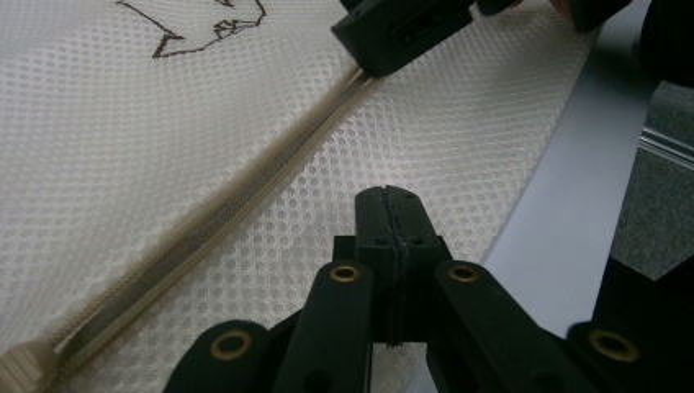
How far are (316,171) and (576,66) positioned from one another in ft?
0.45

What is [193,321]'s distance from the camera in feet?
0.34

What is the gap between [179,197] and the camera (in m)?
0.12

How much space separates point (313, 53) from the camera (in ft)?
0.50

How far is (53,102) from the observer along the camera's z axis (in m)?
0.14

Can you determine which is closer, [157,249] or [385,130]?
[157,249]

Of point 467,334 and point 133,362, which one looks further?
point 133,362

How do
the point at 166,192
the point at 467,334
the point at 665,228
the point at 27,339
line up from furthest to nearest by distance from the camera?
the point at 665,228
the point at 166,192
the point at 27,339
the point at 467,334

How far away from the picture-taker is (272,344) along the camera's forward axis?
5.7 cm

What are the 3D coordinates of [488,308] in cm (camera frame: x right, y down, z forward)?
(2.5, 1.9, 6.1)

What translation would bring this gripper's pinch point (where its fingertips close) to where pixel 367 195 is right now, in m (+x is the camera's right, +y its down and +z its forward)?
(-0.005, -0.007, -0.014)

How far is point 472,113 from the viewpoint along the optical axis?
152 mm

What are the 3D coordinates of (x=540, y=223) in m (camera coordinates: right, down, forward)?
(0.072, 0.010, 0.131)

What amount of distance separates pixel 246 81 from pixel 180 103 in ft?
0.09

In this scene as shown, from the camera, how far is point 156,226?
0.11 m

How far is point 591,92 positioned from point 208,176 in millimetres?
175

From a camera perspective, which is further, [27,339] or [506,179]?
[506,179]

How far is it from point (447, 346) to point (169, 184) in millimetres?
102

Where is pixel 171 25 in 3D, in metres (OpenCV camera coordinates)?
(-0.083, -0.081, 0.167)

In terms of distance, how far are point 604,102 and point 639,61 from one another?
1.66 inches

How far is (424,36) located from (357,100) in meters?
0.04

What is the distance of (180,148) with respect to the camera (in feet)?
0.44

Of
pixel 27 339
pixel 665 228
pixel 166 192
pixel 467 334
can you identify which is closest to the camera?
pixel 467 334

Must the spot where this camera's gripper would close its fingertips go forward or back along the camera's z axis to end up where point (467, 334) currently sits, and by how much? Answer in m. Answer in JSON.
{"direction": "back", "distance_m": 0.056}

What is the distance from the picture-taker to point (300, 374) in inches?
1.90

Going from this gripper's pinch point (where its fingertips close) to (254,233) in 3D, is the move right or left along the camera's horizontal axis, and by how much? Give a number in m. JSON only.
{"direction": "left", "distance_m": 0.041}

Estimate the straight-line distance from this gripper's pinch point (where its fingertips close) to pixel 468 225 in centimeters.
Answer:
3.5
